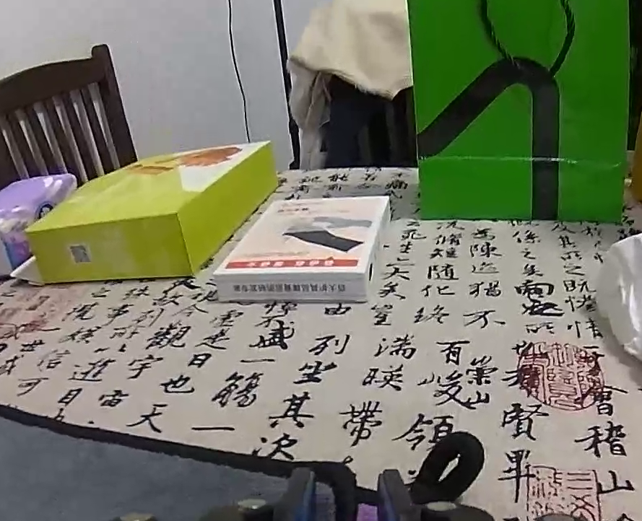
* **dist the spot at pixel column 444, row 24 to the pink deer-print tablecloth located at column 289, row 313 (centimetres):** pink deer-print tablecloth not found
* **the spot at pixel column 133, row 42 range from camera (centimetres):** 130
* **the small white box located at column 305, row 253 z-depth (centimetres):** 35
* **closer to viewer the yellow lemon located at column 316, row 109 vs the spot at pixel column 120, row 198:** can't see any yellow lemon
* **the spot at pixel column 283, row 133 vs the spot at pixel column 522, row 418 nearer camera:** spot at pixel column 522, row 418
